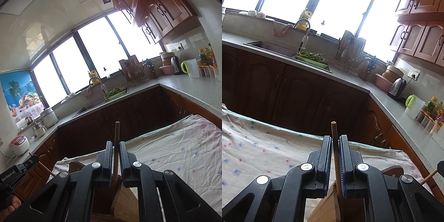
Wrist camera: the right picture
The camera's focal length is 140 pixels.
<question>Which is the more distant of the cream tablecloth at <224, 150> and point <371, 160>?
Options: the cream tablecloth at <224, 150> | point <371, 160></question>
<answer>point <371, 160></answer>
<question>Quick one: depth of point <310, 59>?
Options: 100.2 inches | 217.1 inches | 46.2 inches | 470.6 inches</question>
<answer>46.2 inches</answer>
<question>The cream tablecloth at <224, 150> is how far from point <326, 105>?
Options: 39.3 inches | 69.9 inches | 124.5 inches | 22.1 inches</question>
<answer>39.3 inches</answer>
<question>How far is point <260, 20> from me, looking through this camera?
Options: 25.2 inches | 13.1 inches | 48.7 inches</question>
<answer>48.7 inches</answer>
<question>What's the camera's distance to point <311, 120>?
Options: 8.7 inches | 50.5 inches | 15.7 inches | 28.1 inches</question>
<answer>50.5 inches</answer>
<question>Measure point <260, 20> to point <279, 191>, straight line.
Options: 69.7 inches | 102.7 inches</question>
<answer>69.7 inches</answer>
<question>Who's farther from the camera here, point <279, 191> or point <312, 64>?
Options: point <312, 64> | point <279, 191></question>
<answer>point <312, 64></answer>
